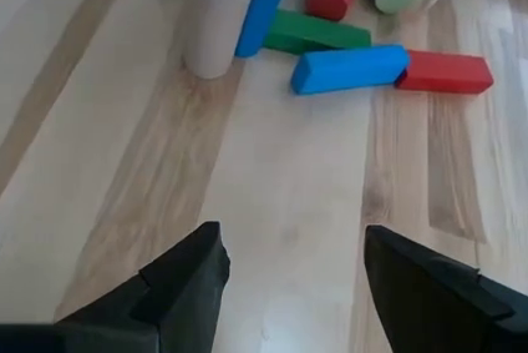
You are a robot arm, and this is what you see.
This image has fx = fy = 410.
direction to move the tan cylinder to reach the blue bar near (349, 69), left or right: right
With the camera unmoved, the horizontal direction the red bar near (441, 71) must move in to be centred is left.
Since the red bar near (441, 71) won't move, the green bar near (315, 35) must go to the right in the image to meet it.
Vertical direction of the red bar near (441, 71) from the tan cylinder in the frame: down
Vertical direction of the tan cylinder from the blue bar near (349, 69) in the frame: up
